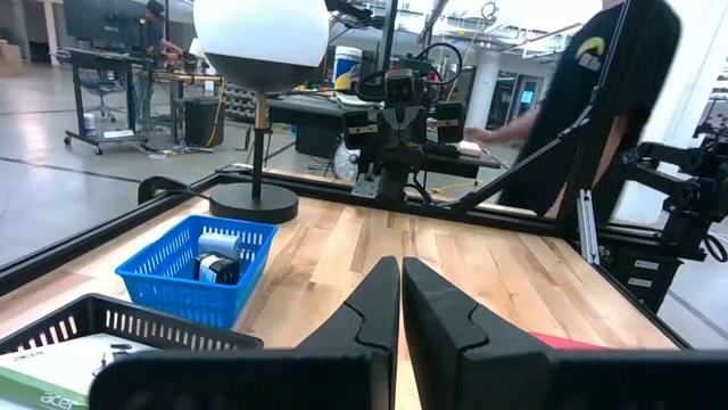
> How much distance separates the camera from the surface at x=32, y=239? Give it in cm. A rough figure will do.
164 cm.
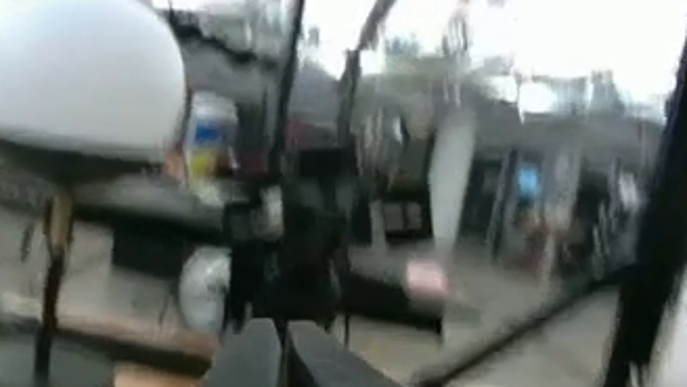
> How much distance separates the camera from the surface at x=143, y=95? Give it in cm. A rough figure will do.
60 cm.
